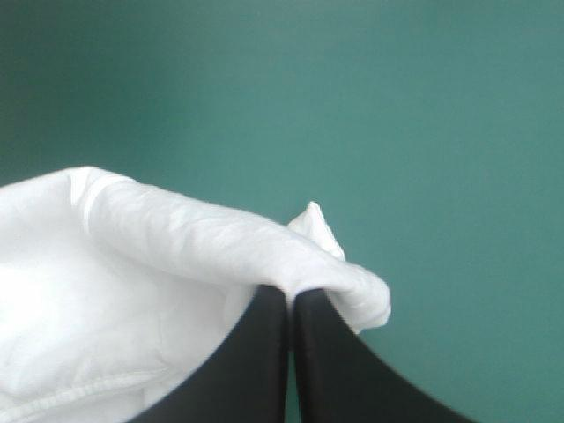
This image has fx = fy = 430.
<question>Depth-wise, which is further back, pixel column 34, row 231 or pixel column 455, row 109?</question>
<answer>Pixel column 455, row 109</answer>
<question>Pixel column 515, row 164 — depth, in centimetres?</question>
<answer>24.3 centimetres</answer>
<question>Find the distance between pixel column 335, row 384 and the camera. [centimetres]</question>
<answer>6.9 centimetres</answer>
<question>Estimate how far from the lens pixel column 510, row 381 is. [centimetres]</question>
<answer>21.6 centimetres</answer>
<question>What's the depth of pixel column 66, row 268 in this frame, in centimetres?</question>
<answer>18.9 centimetres</answer>
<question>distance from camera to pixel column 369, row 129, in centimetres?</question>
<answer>24.4 centimetres</answer>
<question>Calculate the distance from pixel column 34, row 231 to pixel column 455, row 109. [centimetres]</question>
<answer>22.2 centimetres</answer>
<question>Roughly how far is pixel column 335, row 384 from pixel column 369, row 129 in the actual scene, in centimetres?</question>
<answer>19.2 centimetres</answer>
